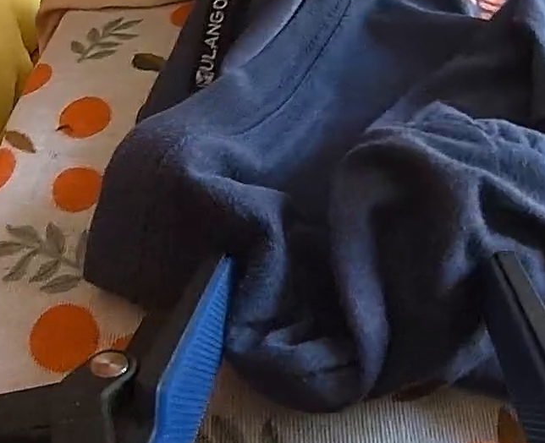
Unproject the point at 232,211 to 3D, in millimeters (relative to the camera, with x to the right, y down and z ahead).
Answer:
(-9, -2, 117)

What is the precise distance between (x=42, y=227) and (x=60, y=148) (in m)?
0.03

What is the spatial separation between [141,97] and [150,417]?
0.14 metres

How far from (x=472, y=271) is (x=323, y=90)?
80mm

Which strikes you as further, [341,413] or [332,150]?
[332,150]

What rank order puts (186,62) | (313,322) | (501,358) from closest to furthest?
(501,358) < (313,322) < (186,62)

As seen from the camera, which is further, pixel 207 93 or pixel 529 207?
pixel 207 93

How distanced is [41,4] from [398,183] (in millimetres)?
211

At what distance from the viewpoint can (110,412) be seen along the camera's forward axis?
7.5 cm

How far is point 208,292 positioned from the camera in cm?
10.3

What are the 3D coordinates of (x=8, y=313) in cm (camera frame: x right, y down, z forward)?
(-7.5, 2.8, 13.4)

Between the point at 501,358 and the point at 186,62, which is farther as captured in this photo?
the point at 186,62

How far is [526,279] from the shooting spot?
95mm

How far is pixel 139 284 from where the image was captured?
0.13 m

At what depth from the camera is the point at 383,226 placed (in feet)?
0.38

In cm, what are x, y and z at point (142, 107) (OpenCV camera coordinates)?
(-4.7, -3.9, 18.2)

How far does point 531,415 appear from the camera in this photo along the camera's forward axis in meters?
0.08

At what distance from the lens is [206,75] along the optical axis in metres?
0.16

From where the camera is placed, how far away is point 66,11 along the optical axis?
22.6cm

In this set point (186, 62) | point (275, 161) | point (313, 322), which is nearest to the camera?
point (313, 322)

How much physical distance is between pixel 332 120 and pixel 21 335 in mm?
110

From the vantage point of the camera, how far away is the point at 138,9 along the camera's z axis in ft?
0.72

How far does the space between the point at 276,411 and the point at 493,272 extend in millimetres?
60
